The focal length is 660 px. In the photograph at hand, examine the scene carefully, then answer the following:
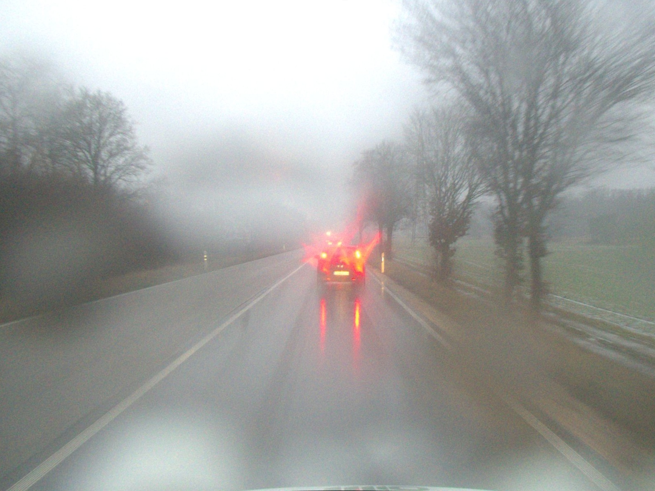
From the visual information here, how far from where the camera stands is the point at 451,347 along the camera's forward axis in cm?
974

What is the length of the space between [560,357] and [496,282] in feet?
48.5

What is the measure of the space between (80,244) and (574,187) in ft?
62.9

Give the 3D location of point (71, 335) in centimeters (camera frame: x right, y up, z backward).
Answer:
(-413, -139, -1079)

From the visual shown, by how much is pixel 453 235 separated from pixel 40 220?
19791 mm

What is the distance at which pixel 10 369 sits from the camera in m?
7.96

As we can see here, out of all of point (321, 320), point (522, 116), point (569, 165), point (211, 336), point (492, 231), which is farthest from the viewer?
point (492, 231)

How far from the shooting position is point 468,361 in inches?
341

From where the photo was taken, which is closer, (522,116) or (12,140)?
(522,116)

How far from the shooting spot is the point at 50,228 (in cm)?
2320

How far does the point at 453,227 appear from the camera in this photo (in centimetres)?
3441

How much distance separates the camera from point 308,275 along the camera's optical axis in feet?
70.1

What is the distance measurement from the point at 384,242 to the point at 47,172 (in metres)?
16.1

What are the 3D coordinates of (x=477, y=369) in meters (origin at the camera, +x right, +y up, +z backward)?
(1.86, -1.46, -8.15)

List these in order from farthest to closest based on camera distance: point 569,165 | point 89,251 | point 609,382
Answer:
point 89,251
point 569,165
point 609,382

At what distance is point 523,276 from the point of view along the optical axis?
22.7m

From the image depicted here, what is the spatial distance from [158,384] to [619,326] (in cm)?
2323

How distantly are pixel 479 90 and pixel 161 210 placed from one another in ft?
189

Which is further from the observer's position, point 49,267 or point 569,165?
point 49,267

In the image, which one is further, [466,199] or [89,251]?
[466,199]

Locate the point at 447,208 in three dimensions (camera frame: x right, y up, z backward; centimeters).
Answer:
(619, 180, -3404)

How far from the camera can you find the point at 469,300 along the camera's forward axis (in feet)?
64.1

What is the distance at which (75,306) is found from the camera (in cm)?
1504
